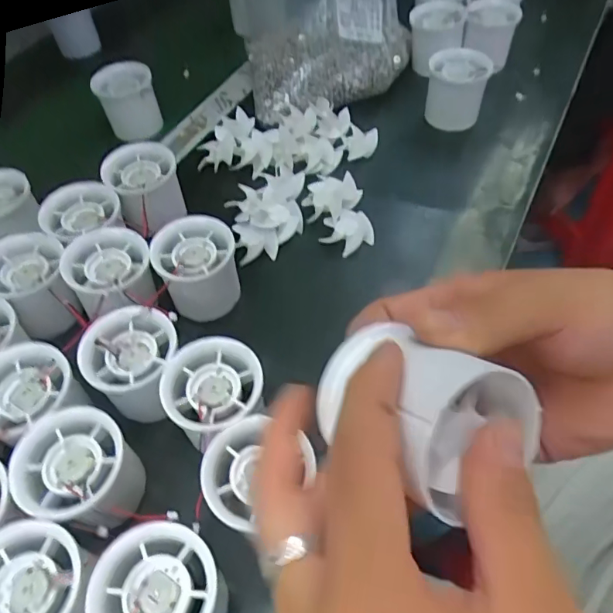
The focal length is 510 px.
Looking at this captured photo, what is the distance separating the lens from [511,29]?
1.717 feet

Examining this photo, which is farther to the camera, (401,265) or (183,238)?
(401,265)

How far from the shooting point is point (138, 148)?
1.341 ft

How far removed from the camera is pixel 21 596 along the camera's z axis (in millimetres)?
238

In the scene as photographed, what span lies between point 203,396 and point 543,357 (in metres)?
0.179

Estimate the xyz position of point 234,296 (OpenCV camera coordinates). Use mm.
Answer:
(-53, -7, 375)

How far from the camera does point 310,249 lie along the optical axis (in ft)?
1.338

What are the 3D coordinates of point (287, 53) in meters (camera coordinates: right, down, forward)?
(-0.018, -0.246, 0.499)

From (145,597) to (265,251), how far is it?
0.806 feet

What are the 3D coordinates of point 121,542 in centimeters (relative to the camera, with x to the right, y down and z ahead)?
(-8.7, 11.1, 24.0)

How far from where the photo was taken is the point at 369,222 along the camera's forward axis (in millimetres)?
409

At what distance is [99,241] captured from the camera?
1.156ft

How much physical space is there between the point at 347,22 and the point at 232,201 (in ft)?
0.700

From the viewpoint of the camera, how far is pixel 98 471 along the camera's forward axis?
0.268 metres

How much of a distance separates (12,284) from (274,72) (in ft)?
1.001

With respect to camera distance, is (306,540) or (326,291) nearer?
(306,540)

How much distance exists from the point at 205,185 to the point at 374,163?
15.6cm

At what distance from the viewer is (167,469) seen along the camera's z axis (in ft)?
1.170

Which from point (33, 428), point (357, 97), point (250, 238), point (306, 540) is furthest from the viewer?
point (357, 97)

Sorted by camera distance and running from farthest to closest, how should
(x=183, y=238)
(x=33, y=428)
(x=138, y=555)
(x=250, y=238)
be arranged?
(x=250, y=238) → (x=183, y=238) → (x=33, y=428) → (x=138, y=555)

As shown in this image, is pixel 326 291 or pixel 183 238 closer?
pixel 183 238

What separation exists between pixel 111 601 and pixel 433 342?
0.615ft

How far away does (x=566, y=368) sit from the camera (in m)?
0.198
